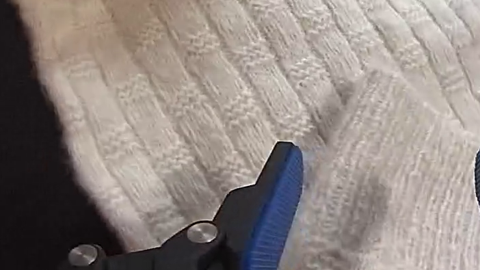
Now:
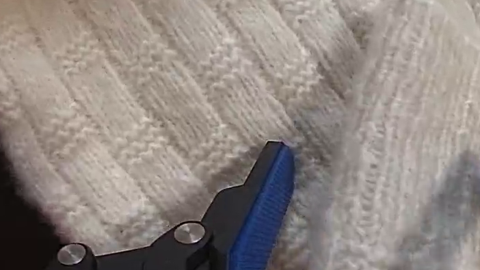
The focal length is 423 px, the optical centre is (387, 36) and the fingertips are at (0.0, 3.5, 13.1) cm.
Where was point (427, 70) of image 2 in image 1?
[387, 123]
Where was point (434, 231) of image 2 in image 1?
[383, 242]
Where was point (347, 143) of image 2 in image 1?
[323, 170]
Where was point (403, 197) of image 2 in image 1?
[358, 210]
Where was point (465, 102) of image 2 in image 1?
[419, 152]
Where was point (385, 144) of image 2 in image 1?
[349, 172]
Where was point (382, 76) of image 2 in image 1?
[353, 125]
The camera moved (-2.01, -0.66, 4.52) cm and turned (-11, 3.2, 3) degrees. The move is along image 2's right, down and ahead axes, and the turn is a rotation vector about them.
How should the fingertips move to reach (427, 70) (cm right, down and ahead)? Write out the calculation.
Same point in image 1: (387, 123)
Lens distortion: small
With the camera's turn undone = (387, 123) rotated by (11, -3.2, -3) degrees = (366, 41)
Shift in x = 366 - 427 = -61 px
Pixels from centre = 366 - 387 = -21 px
Depth = (focal length * move right - pixels from centre * move ahead) / shift = (423 * (-2.01) - (-21) * 4.52) / (-61) = (-850.23 - (-94.92)) / (-61) = -755.31 / (-61) = 12.4 cm
Right of the camera = (x - centre x) * depth / focal length = (427 - 387) * 12.4 / 423 = 1.2 cm
Down from the camera = (y - centre y) * depth / focal length = (70 - 36) * 12.4 / 423 = 1.0 cm
From the fingertips = (right, down, depth) - fingertips = (1.2, 1.0, 12.4) - (0.0, 3.5, 13.1) = (1.2, -2.5, -0.7) cm
If I closed now, would that point be between the fingertips? no
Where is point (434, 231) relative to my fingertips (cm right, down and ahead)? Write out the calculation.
Same point in image 1: (383, 242)
Lens distortion: too large to triangulate
Estimated depth: about 11.2 cm
Right of the camera: about 1.3 cm
Down from the camera: about 5.6 cm
From the fingertips = (right, down, depth) - fingertips = (1.3, 5.6, 11.2) - (0.0, 3.5, 13.1) = (1.3, 2.1, -1.9) cm
If I closed now, would that point be between the fingertips? maybe
